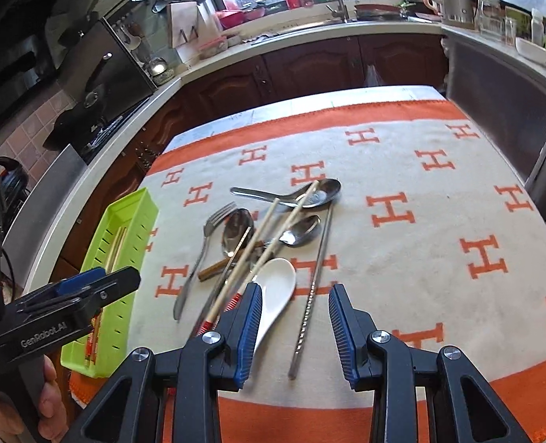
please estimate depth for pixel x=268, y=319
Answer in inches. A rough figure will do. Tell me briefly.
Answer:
The camera is separated from pixel x=268, y=319 by 8 in.
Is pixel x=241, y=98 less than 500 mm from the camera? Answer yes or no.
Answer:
No.
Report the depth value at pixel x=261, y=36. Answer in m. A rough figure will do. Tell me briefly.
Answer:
In this image, the depth of pixel x=261, y=36 is roughly 0.95 m.
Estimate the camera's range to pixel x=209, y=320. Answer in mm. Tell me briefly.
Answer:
In camera coordinates, pixel x=209, y=320 has a depth of 214 mm.
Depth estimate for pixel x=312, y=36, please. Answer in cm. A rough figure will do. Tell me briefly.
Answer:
Relative to the camera, pixel x=312, y=36 sits at a depth of 68 cm.
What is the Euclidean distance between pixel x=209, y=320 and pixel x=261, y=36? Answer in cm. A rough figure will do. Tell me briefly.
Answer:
The real-world distance between pixel x=209, y=320 and pixel x=261, y=36 is approximately 125 cm.
